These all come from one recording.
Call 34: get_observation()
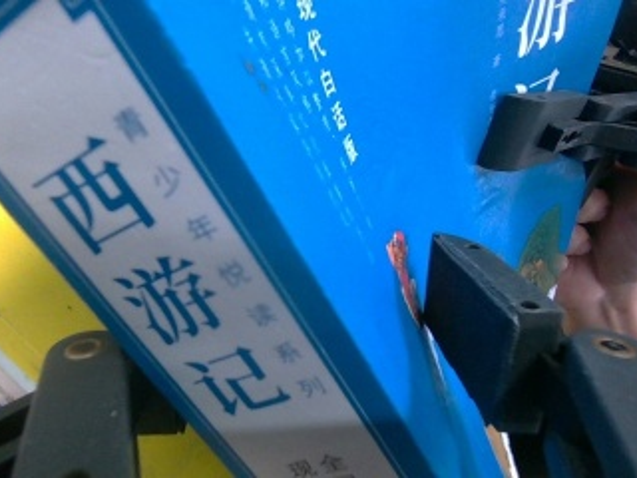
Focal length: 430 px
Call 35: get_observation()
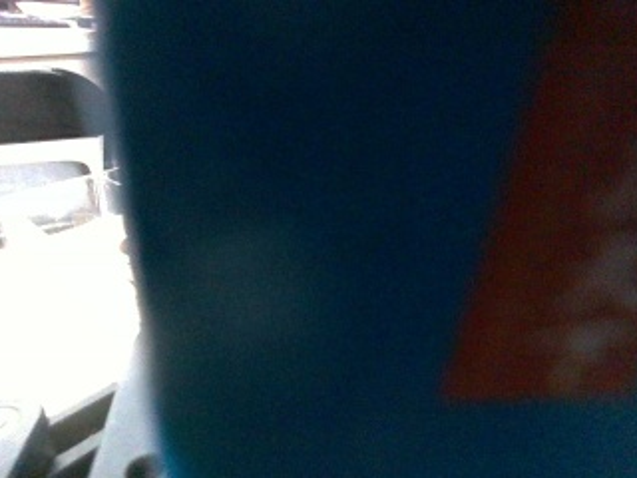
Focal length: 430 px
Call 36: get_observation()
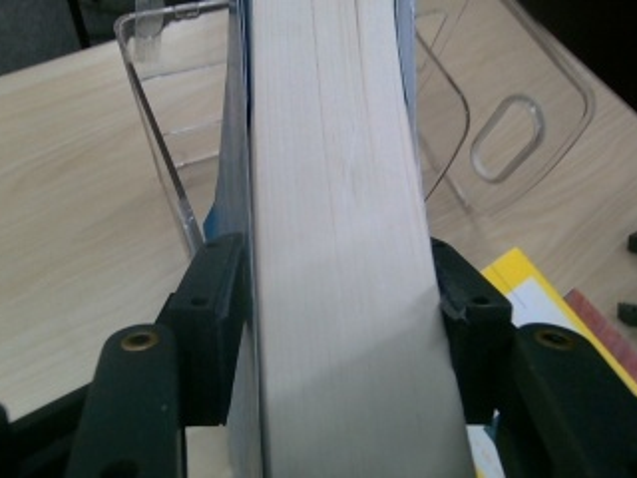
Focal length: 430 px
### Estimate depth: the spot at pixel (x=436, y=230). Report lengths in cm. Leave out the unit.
37.6

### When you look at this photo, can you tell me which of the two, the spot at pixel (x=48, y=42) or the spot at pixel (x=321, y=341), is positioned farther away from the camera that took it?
spot at pixel (x=48, y=42)

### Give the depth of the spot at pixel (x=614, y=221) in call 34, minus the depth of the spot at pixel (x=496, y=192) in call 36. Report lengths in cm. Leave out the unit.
-19.9

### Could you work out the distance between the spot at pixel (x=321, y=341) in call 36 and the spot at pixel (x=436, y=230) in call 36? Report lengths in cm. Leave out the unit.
31.3

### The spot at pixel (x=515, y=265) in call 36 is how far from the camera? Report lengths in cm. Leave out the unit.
27.7

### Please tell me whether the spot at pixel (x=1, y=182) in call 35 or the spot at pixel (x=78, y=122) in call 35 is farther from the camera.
spot at pixel (x=1, y=182) in call 35

